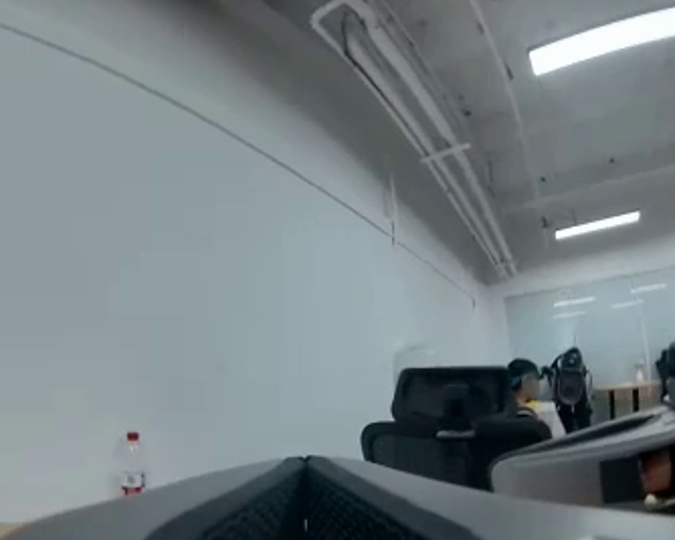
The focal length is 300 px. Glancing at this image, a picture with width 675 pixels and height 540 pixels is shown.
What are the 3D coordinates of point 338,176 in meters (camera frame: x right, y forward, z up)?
(0.010, 1.887, 0.581)

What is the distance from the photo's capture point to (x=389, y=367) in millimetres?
1850

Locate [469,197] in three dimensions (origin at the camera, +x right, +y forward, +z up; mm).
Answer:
(1368, 3067, 768)

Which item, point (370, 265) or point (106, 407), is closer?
point (106, 407)

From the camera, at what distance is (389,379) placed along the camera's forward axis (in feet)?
5.947

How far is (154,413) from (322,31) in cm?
184.7

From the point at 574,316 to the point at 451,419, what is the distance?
5.297 m

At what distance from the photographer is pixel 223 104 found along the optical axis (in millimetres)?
1236

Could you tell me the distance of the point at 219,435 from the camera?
0.846 m

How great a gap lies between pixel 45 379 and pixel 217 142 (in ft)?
3.398

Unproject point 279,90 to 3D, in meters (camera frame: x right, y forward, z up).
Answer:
(-0.308, 1.623, 1.038)

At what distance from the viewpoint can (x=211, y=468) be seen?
2.576 ft

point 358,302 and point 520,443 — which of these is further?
point 358,302

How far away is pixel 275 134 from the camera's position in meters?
1.484

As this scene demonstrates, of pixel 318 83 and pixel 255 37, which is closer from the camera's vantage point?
pixel 255 37

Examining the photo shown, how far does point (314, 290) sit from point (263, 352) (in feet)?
1.432

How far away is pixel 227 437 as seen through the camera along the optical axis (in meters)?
0.866

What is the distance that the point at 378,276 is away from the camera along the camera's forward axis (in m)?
2.002

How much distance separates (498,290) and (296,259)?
5023 millimetres

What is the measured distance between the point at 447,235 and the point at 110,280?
12.027ft

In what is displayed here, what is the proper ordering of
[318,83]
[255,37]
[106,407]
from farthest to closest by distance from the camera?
[318,83]
[255,37]
[106,407]

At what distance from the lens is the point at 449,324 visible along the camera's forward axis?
3071mm

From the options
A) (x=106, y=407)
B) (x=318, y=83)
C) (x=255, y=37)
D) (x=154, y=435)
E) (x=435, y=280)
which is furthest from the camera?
(x=435, y=280)
